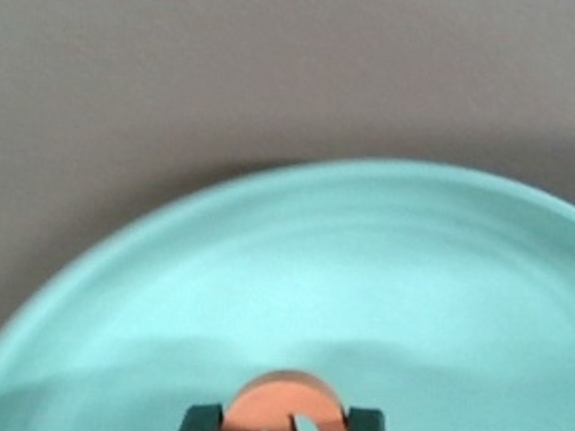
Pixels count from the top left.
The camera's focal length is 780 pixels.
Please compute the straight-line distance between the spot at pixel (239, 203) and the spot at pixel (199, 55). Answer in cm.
3.8 centimeters
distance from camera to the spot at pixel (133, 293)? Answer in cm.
18.0 centimeters
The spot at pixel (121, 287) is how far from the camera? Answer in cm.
17.6 centimeters
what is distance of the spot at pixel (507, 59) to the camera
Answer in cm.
18.8 centimeters
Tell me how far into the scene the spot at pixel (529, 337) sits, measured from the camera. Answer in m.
0.199 meters
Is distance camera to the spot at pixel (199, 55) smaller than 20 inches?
yes
